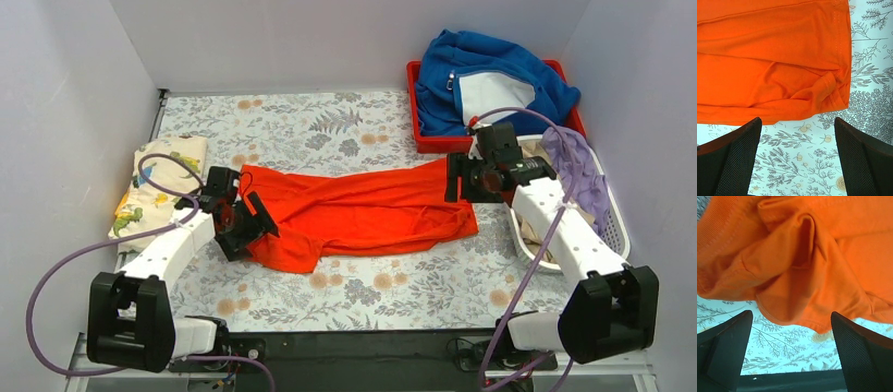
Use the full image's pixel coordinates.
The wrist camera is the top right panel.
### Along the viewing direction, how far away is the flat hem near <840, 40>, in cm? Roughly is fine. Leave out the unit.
22

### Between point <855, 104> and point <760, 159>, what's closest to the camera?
point <855, 104>

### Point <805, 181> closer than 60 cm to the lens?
Yes

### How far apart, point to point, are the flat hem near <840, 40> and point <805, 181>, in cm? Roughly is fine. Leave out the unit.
27

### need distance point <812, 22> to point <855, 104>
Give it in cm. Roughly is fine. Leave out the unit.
15

